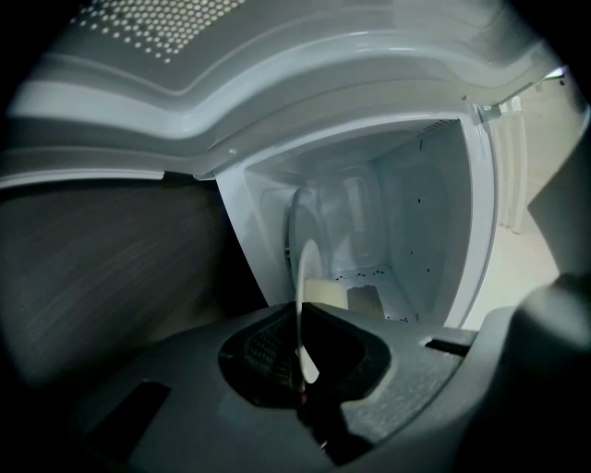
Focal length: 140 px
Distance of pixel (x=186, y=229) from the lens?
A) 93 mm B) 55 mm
A)
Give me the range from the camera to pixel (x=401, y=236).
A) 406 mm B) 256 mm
B)
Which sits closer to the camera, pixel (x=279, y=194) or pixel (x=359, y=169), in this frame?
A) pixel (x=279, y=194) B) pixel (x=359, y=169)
A)
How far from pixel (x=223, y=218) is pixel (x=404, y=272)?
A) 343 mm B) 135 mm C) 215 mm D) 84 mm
A)
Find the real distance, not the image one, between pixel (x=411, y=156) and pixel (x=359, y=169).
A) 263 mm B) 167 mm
B)
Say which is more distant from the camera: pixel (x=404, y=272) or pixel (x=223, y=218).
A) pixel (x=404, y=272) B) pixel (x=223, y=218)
A)
